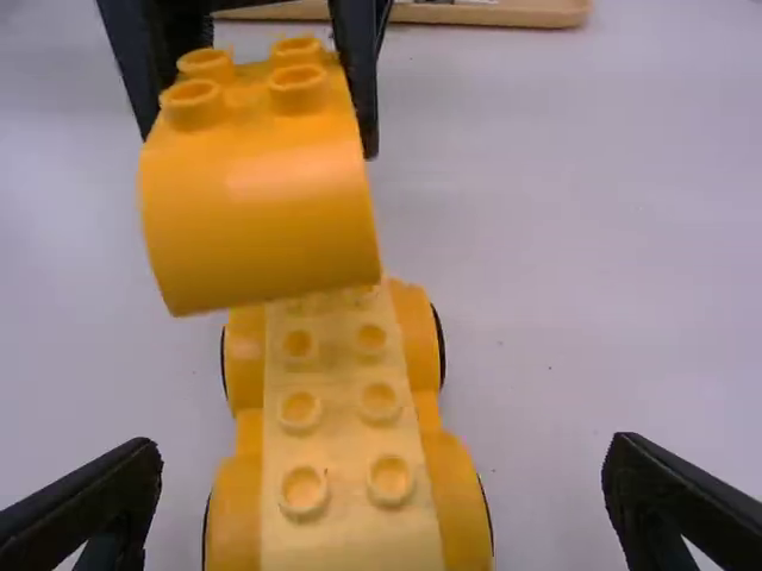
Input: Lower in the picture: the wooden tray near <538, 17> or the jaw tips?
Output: the jaw tips
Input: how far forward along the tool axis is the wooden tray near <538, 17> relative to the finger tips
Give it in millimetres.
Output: 352
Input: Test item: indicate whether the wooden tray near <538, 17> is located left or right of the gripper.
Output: right
